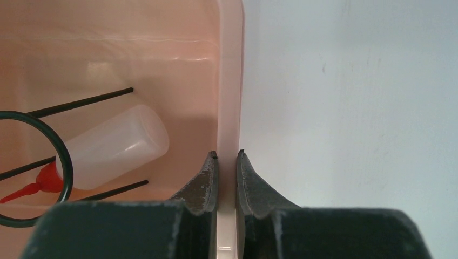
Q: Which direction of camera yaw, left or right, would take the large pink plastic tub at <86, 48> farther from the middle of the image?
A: right
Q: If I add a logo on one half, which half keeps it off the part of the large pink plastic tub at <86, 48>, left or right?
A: right
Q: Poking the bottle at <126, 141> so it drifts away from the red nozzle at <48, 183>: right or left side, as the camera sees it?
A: left
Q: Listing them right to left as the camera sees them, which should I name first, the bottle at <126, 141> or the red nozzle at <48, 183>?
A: the bottle
